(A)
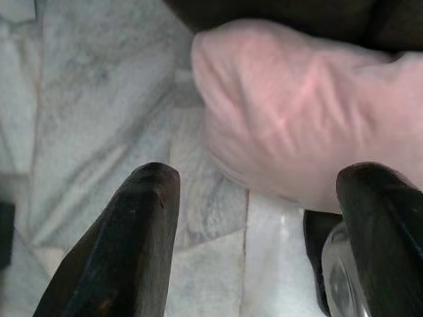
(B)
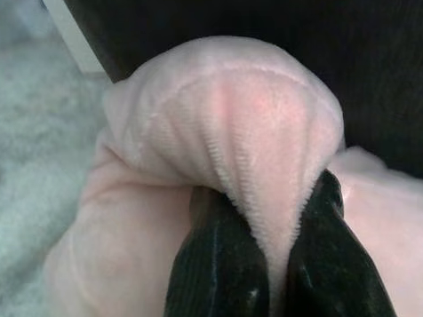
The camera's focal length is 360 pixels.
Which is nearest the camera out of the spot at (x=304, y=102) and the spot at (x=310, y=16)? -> The spot at (x=304, y=102)
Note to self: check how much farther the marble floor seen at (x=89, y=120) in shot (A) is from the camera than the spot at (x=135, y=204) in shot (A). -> Around 63 centimeters
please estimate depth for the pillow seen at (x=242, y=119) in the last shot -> Around 6 centimeters
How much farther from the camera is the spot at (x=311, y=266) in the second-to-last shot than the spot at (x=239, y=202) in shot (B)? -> 53 centimeters
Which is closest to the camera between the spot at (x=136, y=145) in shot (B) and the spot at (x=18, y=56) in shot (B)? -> The spot at (x=136, y=145) in shot (B)
